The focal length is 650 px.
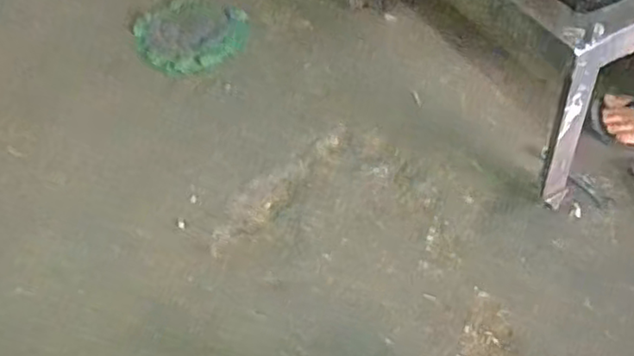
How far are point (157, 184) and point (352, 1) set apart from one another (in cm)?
56.4

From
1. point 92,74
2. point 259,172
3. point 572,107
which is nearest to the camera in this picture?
point 572,107

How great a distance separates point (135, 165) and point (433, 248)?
549 mm

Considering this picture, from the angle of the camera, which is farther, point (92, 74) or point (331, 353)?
point (92, 74)

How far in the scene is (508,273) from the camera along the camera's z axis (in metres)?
0.949

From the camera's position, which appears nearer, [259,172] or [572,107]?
[572,107]

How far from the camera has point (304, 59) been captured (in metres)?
1.337

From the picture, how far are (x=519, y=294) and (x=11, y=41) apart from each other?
110.0 cm

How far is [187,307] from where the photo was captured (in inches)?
38.62

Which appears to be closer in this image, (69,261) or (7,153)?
(69,261)

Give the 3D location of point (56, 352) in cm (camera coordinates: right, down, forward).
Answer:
(-36.8, 25.6, 98.1)

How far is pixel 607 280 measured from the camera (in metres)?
0.923

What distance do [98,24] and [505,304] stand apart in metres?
1.001

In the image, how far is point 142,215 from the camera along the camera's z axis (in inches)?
44.35

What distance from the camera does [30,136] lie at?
128.9 centimetres

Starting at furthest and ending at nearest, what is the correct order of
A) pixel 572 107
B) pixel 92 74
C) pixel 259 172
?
1. pixel 92 74
2. pixel 259 172
3. pixel 572 107

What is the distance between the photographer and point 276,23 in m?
1.404

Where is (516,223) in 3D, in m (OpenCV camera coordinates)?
(0.321, 0.073, 1.004)

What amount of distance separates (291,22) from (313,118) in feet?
0.914

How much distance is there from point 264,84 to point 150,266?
0.429 meters

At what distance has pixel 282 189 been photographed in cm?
112.4

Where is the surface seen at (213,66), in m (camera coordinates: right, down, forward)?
(-0.193, -0.212, 1.341)

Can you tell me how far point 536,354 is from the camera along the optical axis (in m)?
0.866
